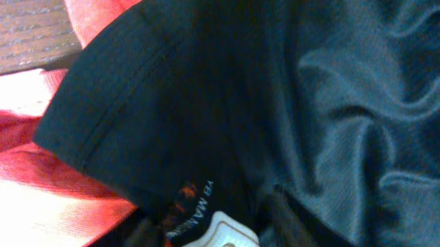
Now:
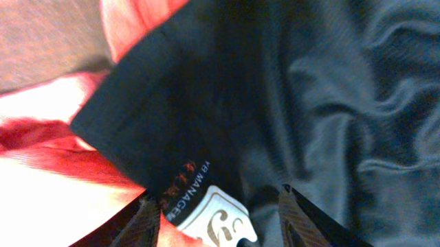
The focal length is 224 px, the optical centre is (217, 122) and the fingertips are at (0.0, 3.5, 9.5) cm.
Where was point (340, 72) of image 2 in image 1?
[361, 67]
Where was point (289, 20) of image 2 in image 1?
[300, 3]
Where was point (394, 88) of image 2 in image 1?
[428, 86]
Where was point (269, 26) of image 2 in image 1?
[276, 9]
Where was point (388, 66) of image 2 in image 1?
[421, 60]
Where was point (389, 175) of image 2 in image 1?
[416, 191]
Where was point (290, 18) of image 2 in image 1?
[301, 2]
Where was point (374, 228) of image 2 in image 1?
out of view
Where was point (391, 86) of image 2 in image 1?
[425, 84]
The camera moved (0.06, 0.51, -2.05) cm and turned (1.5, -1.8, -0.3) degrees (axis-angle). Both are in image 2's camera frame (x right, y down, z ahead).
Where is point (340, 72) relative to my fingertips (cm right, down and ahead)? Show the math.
Match in image 1: (361, 67)
Lens distortion: small
Without the rotation = (361, 67) rotated by (-1.5, 1.8, 0.3) degrees = (371, 73)
Disparity in x = 371 − 340 = 31 px
Pixels from centre = 371 − 217 = 154 px
Depth = (focal length × move right − pixels from centre × move ahead) / disparity = (224 × 0.06 − 154 × (-2.05)) / 31 = (13.44 − (-315.7)) / 31 = 329.14 / 31 = 10.6 cm
Right of the camera = (x − centre x) × depth / focal length = (340 − 217) × 10.6 / 224 = 5.8 cm
Down from the camera = (y − centre y) × depth / focal length = (72 − 122) × 10.6 / 224 = -2.4 cm
From the fingertips = (right, down, depth) − fingertips = (5.8, -2.4, 10.6) − (0.0, 3.5, 9.5) = (5.8, -5.9, 1.1) cm
Would closing now pinch that exact spot? no
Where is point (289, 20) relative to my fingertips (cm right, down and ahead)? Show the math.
Match in image 1: (300, 3)
Lens distortion: small
Without the rotation = (300, 3) rotated by (-1.5, 1.8, 0.3) degrees = (308, 9)
Disparity in x = 308 − 289 = 19 px
Pixels from centre = 308 − 217 = 91 px
Depth = (focal length × move right − pixels from centre × move ahead) / disparity = (224 × 0.06 − 91 × (-2.05)) / 19 = (13.44 − (-186.55)) / 19 = 199.99 / 19 = 10.5 cm
Right of the camera = (x − centre x) × depth / focal length = (289 − 217) × 10.5 / 224 = 3.4 cm
Down from the camera = (y − centre y) × depth / focal length = (20 − 122) × 10.5 / 224 = -4.8 cm
From the fingertips = (right, down, depth) − fingertips = (3.4, -4.8, 10.5) − (0.0, 3.5, 9.5) = (3.4, -8.3, 1.0) cm
Would closing now pinch that exact spot? no
